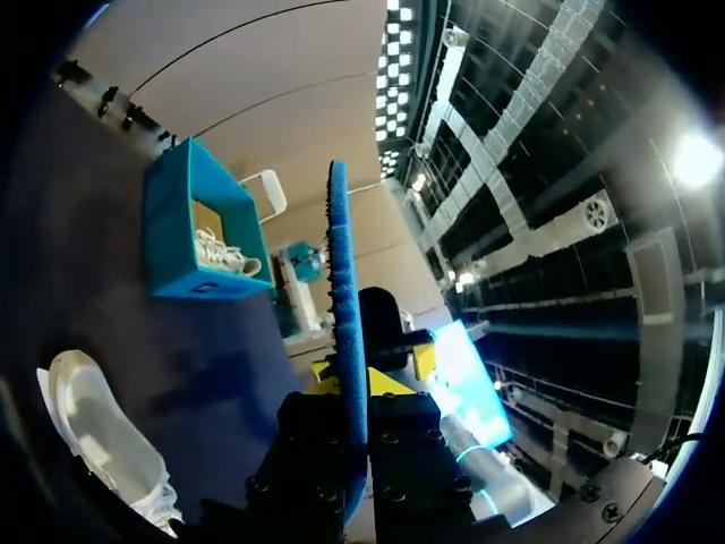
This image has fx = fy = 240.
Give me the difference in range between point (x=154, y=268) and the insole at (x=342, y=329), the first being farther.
Subtracting the depth of the insole at (x=342, y=329) from that of point (x=154, y=268) gives 24 centimeters.
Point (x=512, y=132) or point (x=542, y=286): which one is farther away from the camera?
Between point (x=512, y=132) and point (x=542, y=286), the object deeper in the scene is point (x=542, y=286).
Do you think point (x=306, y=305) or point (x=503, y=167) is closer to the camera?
For point (x=306, y=305) versus point (x=503, y=167), closer to the camera is point (x=306, y=305).
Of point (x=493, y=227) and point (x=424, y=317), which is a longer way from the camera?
When point (x=493, y=227) and point (x=424, y=317) are compared by camera distance, the farther is point (x=493, y=227).
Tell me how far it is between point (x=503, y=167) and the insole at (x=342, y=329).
A string stretched from point (x=503, y=167) to the insole at (x=342, y=329) would measure 528 centimeters.
